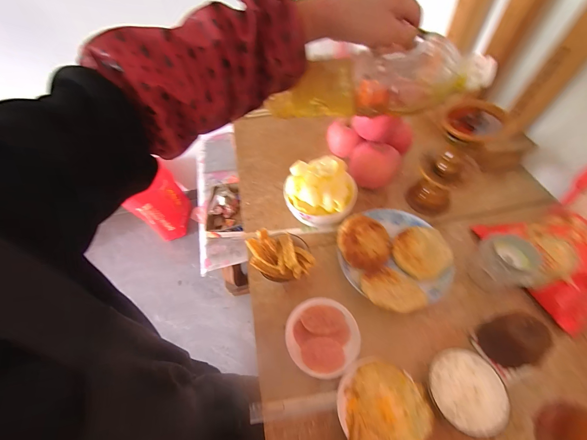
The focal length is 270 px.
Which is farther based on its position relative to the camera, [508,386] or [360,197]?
[360,197]

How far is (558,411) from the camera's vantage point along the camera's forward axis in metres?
0.321

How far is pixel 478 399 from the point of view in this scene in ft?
0.972

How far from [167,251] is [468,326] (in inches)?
56.93

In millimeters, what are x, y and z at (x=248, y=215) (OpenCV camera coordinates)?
(-89, -10, 526)

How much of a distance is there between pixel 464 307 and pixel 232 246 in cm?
78.3

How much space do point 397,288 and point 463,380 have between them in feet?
0.416

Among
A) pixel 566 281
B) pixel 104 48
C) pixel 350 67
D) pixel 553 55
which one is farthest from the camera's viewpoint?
pixel 553 55

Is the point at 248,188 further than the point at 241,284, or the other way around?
the point at 241,284

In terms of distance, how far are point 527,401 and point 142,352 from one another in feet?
1.488

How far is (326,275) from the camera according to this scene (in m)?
0.449

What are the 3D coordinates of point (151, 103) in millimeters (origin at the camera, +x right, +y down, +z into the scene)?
(-128, -105, 241)

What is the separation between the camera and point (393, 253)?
442mm

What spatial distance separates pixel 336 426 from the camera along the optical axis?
33.4 centimetres

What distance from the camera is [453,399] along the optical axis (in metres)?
0.304

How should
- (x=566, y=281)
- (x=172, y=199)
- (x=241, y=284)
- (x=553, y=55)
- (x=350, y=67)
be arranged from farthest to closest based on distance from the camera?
(x=172, y=199)
(x=241, y=284)
(x=553, y=55)
(x=566, y=281)
(x=350, y=67)

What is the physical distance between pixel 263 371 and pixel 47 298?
0.274m

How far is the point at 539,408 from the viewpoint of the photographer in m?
0.330

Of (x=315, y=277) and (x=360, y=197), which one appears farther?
(x=360, y=197)

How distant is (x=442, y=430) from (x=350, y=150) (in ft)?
1.521

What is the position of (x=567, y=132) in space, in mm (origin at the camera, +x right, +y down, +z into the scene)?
(489, -155, 478)

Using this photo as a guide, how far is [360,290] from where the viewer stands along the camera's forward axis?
398 mm

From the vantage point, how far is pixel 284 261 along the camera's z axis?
1.327 ft
